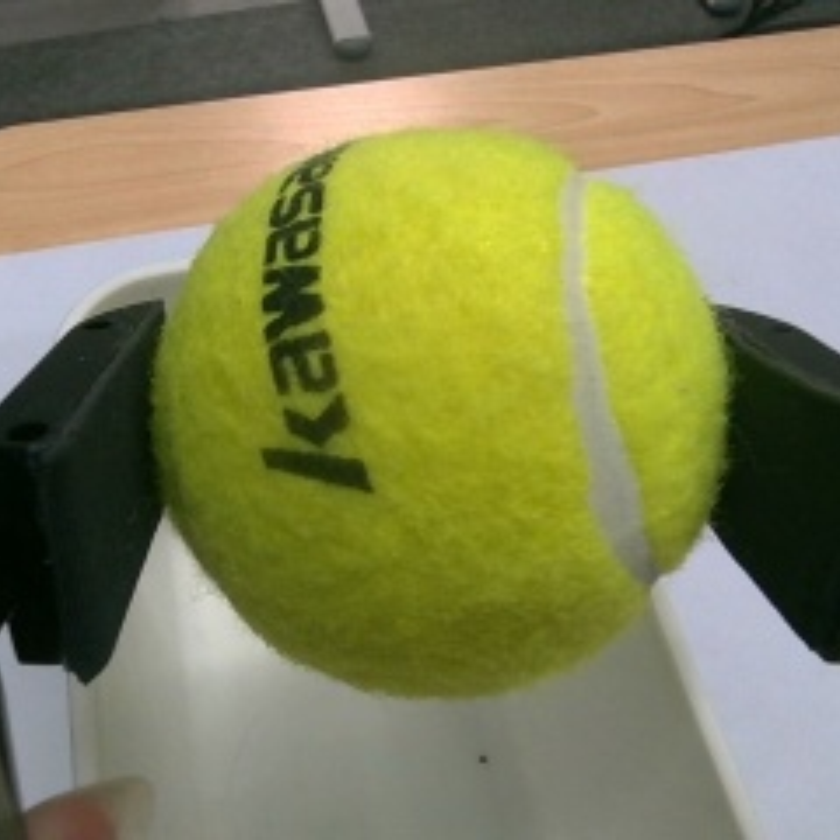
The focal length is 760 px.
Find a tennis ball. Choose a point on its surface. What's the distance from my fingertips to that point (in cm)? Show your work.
Where the fingertips would meet: at (446, 463), depth ≈ 11.2 cm
Tennis ball: at (442, 383), depth ≈ 7.2 cm
Ahead = object depth - fingertip depth = 7.2 - 11.2 = -4.0 cm
Right of the fingertips ≈ -0.4 cm
Down from the fingertips ≈ -1.0 cm
Straight-line distance = √(ahead² + right² + down²) = √((-4.0)² + (-0.4)² + (-1.0)²) = 4.1 cm
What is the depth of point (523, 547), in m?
0.07
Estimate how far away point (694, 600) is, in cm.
22.1
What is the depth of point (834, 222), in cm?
30.6
